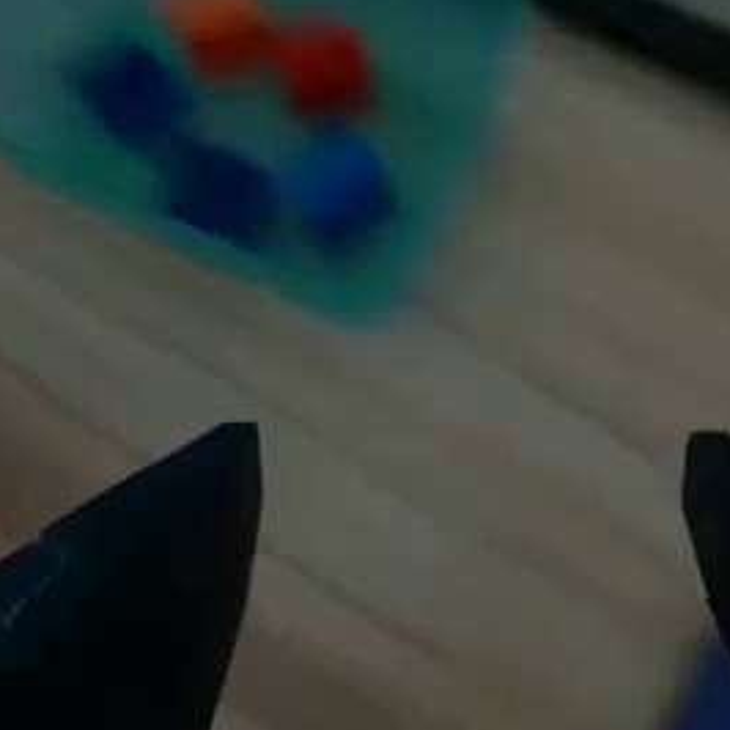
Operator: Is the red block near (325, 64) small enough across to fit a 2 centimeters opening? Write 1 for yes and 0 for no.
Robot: 0
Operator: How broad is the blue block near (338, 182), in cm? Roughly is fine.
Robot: 3 centimeters.
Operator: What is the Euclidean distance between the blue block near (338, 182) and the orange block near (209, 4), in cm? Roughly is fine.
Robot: 9 centimeters.
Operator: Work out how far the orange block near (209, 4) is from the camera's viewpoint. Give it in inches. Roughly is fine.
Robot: 13 inches.
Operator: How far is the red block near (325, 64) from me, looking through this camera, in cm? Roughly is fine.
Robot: 32 centimeters.
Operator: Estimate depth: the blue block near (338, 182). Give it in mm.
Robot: 302 millimeters.
